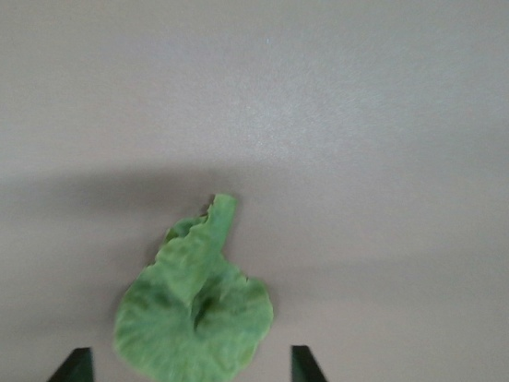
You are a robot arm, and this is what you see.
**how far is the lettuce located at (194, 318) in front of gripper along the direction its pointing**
Estimated 0.061m.

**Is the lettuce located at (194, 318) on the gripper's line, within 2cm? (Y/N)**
Y

